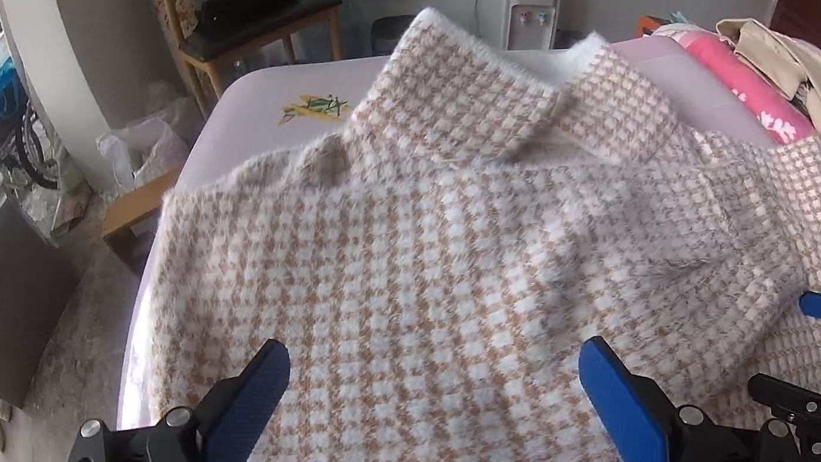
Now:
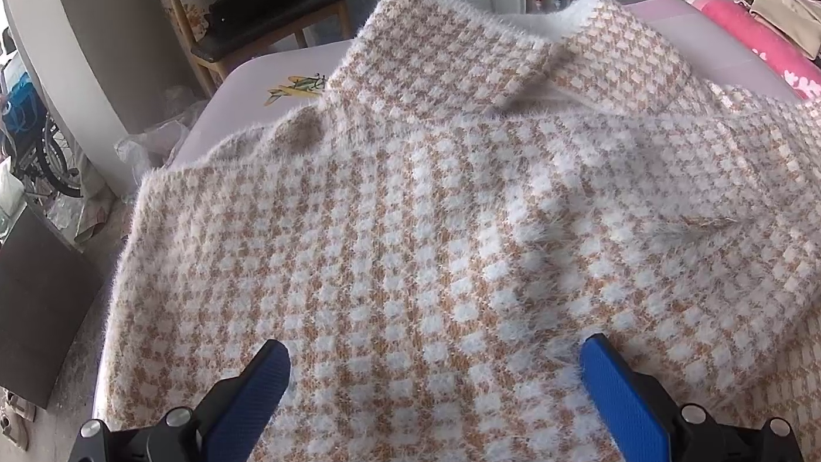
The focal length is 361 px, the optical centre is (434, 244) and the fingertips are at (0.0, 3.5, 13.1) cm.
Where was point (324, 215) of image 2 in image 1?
[365, 249]
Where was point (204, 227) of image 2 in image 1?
[243, 253]
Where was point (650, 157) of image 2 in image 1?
[641, 206]
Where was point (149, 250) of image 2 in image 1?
[181, 272]
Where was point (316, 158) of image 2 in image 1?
[352, 192]
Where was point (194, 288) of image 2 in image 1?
[240, 315]
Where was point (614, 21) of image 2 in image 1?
[614, 70]
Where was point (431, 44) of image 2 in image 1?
[452, 85]
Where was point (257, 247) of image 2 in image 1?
[302, 277]
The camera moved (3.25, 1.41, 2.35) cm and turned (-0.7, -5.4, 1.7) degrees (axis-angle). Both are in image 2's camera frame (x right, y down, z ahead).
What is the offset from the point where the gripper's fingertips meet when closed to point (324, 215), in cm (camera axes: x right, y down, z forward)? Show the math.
In image 1: (365, 249)
Lens distortion: small
Without the rotation = (365, 249) rotated by (0.7, 5.4, -1.7) degrees = (400, 246)
Disparity in x = 400 - 324 = 76 px
Pixels from centre = 400 - 434 = -34 px
Depth = (focal length * move right - pixels from centre * move ahead) / disparity = (361 * 3.25 - (-34) * 2.35) / 76 = (1173.25 - (-79.9)) / 76 = 1253.15 / 76 = 16.5 cm
Right of the camera ≈ -5.2 cm
Down from the camera ≈ -1.4 cm
From the fingertips = (right, down, depth) - fingertips = (-5.2, -1.4, 16.5) - (0.0, 3.5, 13.1) = (-5.2, -4.9, 3.4) cm
Between the fingers? no
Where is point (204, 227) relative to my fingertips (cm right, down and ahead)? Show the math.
In image 1: (243, 253)
Lens distortion: too large to triangulate
Depth ≈ 15.5 cm
Right of the camera ≈ -11.6 cm
Down from the camera ≈ -0.9 cm
From the fingertips = (right, down, depth) - fingertips = (-11.6, -0.9, 15.5) - (0.0, 3.5, 13.1) = (-11.6, -4.4, 2.4) cm
Between the fingers? no
